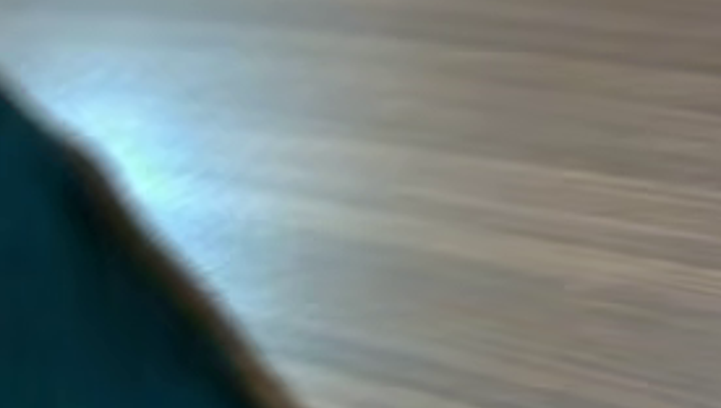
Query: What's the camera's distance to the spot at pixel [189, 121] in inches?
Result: 14.3 inches
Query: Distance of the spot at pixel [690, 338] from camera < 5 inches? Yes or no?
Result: No
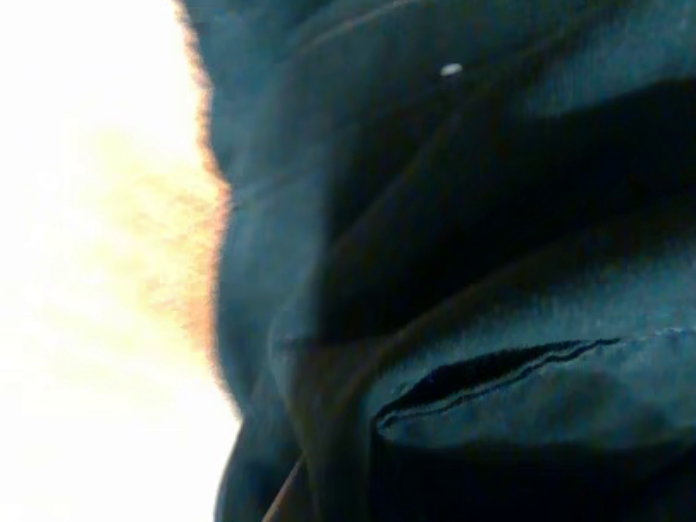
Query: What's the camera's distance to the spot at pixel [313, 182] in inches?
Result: 5.8 inches
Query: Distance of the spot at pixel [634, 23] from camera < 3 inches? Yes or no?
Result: No
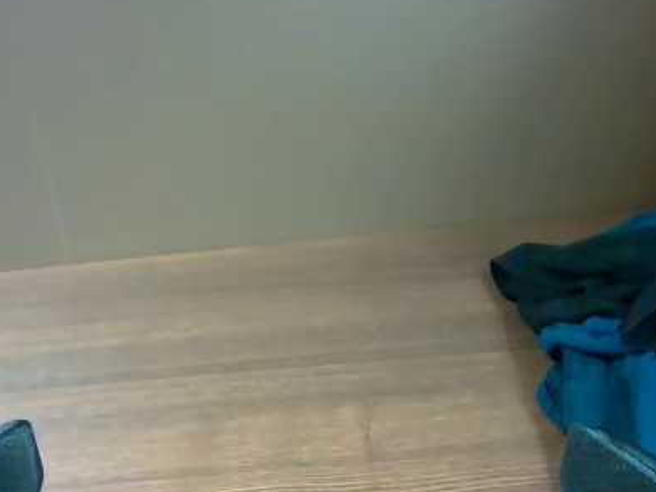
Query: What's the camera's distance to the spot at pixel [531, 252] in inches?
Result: 18.7 inches
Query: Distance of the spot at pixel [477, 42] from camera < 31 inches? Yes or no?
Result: Yes
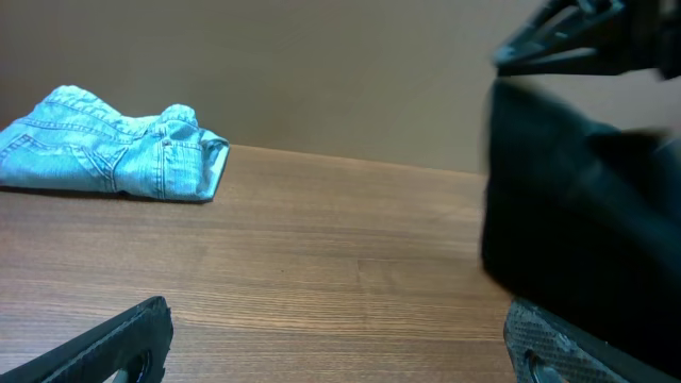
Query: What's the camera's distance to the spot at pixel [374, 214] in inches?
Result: 18.7 inches
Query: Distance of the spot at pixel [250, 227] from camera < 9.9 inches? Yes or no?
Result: No
